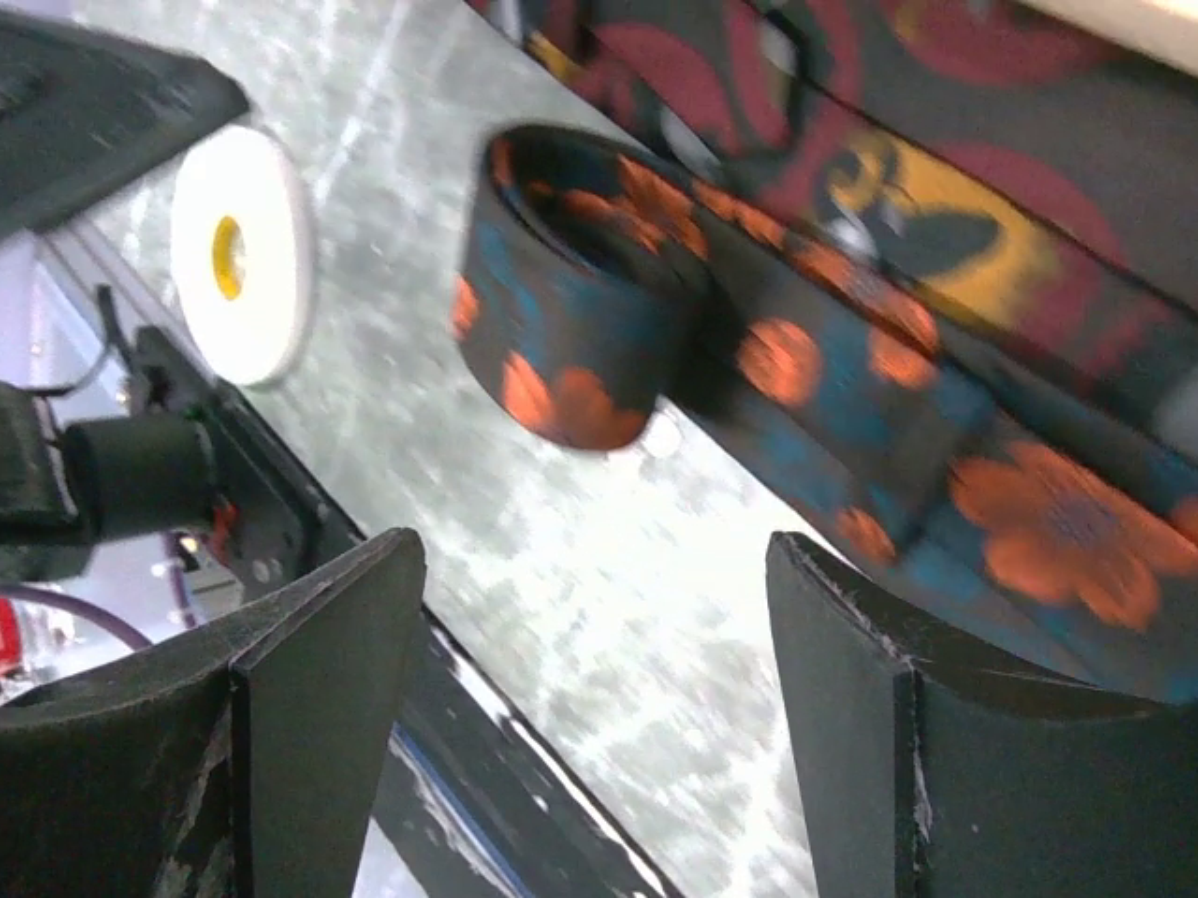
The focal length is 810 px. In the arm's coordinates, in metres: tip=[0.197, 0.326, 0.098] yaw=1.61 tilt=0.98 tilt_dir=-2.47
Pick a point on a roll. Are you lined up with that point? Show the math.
Roll: at (238, 214)
Spot straight below the gripper: (803, 489)
Error right in the picture ≈ -0.294 m
Error up in the picture ≈ 0.095 m
Picture right, in the arm's axes = (cos(yaw), sin(yaw)) = (cos(1.61), sin(1.61)) = (-0.039, 0.999)
Picture up, in the arm's axes = (-sin(yaw), cos(yaw)) = (-0.999, -0.039)
Move = error right × picture right + error up × picture up = -0.294 × (-0.039, 0.999) + 0.095 × (-0.999, -0.039) = (-0.083, -0.297) m
New position = tip + move = (0.197, 0.326) + (-0.083, -0.297) = (0.114, 0.029) m
Distance to move = √((-0.083)² + (-0.297)²) = 0.308 m
Lined up (within 0.02 m)? 0.308 ≥ 0.02, so no
